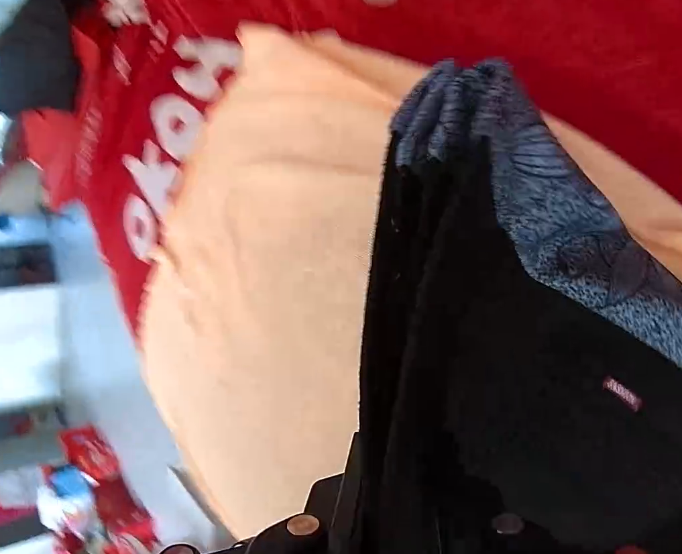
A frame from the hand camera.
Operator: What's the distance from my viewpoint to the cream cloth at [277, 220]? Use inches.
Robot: 12.0 in.
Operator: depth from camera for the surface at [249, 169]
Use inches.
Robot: 13.0 in.
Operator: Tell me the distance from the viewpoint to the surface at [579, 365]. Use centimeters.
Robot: 14.7 cm.
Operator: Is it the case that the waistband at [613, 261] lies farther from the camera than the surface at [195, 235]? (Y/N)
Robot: N.
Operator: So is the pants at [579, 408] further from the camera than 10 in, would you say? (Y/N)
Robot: N.
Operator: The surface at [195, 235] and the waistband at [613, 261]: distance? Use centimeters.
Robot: 34.7 cm.
